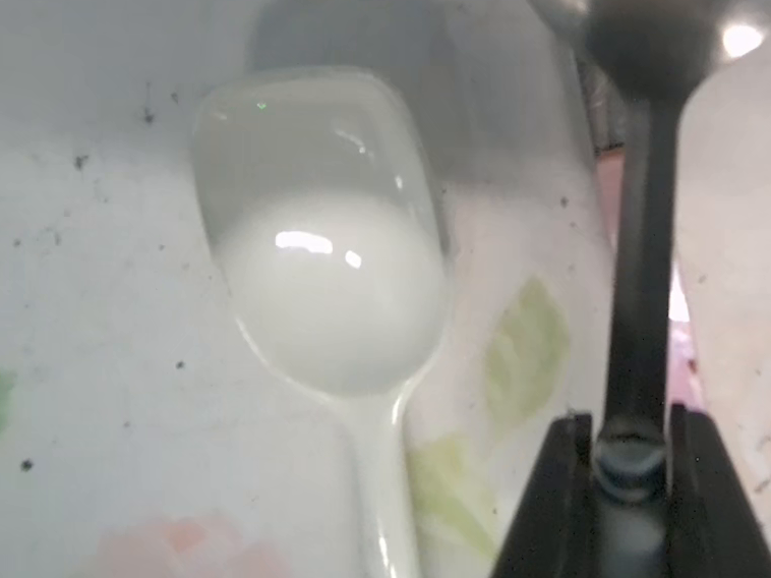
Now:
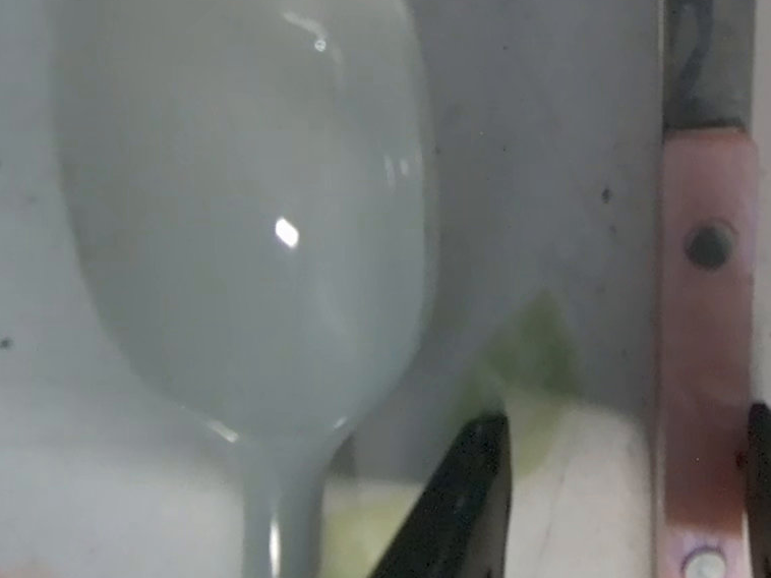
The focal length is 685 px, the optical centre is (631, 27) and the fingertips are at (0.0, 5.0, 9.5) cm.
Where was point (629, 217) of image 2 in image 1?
[582, 215]
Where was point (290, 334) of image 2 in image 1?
[365, 329]
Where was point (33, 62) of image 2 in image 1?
[176, 180]
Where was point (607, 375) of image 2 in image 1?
[586, 327]
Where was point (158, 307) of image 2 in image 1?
[280, 324]
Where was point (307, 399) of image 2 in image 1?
[382, 373]
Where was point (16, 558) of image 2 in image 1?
[205, 510]
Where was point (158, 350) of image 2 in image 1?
[283, 352]
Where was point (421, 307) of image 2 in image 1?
[448, 298]
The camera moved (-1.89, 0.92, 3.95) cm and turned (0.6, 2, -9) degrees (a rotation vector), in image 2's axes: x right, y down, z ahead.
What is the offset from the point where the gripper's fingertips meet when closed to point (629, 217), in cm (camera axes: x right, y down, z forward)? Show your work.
Match in image 1: (582, 215)
Lens distortion: small
Corrected for the turn = (582, 215) rotated by (-0.6, -2, 9) degrees = (528, 212)
Shift in x = 528 - 629 = -101 px
Pixels from centre = 528 - 631 = -103 px
Depth = (focal length × move right - pixels from centre × move ahead) / shift = (685 × (-1.89) - (-103) × 3.95) / (-101) = (-1294.65 - (-406.85)) / (-101) = -887.8 / (-101) = 8.8 cm
Right of the camera = (x - centre x) × depth / focal length = (629 - 631) × 8.8 / 685 = 0.0 cm
Down from the camera = (y - centre y) × depth / focal length = (217 - 27) × 8.8 / 685 = 2.4 cm
Offset = (right, down, depth) - fingertips = (0.0, 2.4, 8.8) - (0.0, 5.0, 9.5) = (0.0, -2.6, -0.7) cm
Between the fingers? no
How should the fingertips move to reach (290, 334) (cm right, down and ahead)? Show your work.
Match in image 1: (365, 329)
Lens distortion: small, but non-square pixels can throw off triangulation
Depth ≈ 7.9 cm
Right of the camera ≈ -3.9 cm
Down from the camera ≈ 3.3 cm
Offset = (right, down, depth) - fingertips = (-3.9, 3.3, 7.9) - (0.0, 5.0, 9.5) = (-3.9, -1.7, -1.6) cm
Between the fingers? no
